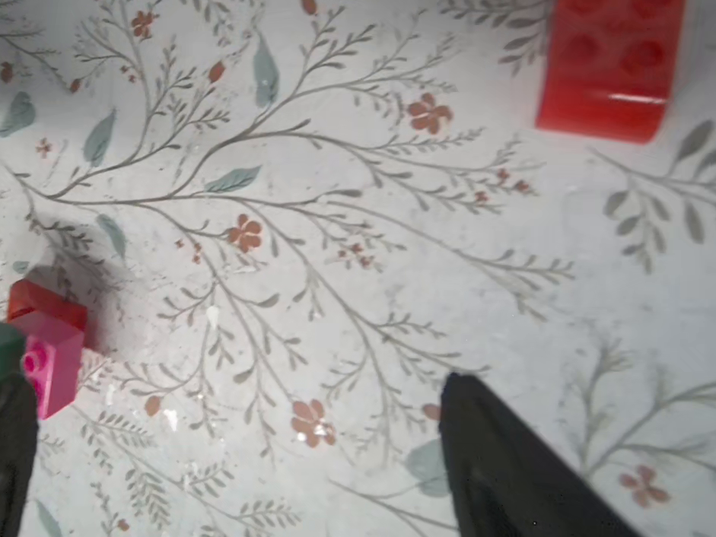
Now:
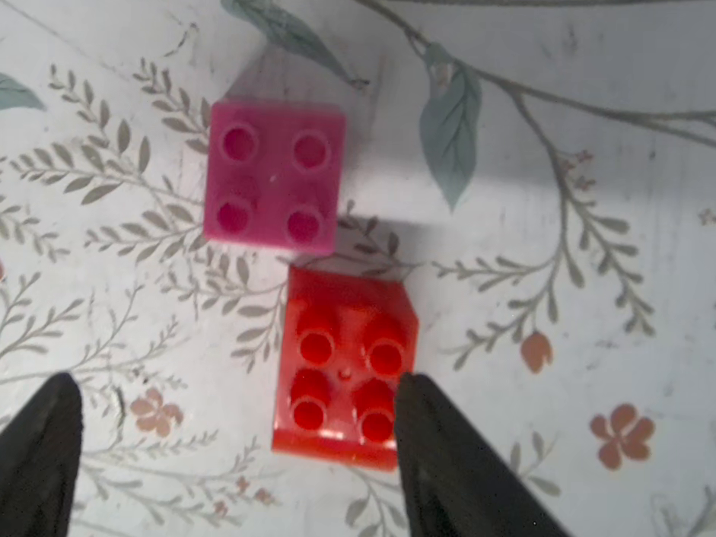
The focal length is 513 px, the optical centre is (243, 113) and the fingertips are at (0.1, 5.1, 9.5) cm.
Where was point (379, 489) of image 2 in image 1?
[641, 181]
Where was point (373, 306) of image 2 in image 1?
out of view
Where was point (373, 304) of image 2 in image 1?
out of view
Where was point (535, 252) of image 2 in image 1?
out of view
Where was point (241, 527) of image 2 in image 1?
[500, 215]
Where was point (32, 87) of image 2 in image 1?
out of view
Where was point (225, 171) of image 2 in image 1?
out of view
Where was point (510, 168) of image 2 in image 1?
out of view
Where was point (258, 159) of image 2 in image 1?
out of view
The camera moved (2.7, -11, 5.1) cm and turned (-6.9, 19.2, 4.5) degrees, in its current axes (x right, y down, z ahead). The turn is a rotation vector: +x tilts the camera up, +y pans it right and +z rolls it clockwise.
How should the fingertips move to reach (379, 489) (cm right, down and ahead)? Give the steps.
In image 1: (641, 181)
Lens distortion: small
Without the rotation = (641, 181) rotated by (6.9, -19.2, -4.5) degrees = (416, 92)
Disparity in y = 92 − 489 = -397 px
Pixels from centre = 92 − 113 = -21 px
Depth = (focal length × move down − pixels from centre × move ahead) ÷ disparity = (513 × (-11) − (-21) × 5.1) ÷ (-397) = (-5643 − (-107.1)) ÷ (-397) = -5535.9 ÷ (-397) = 13.9 cm
Right of the camera ≈ 3.7 cm
Down from the camera ≈ 9.5 cm
From the fingertips = (right, down, depth) − fingertips = (3.7, 9.5, 13.9) − (0.1, 5.1, 9.5) = (3.6, 4.4, 4.4) cm
Between the fingers? no
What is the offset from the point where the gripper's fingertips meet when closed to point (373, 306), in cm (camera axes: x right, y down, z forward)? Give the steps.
In image 1: out of view, so can't triangulate
Depth by eye ≈ 12.6 cm
Right of the camera ≈ 3.2 cm
Down from the camera ≈ 4.4 cm
From the fingertips = (right, down, depth) − fingertips = (3.2, 4.4, 12.6) − (0.1, 5.1, 9.5) = (3.1, -0.7, 3.1) cm
Between the fingers? no
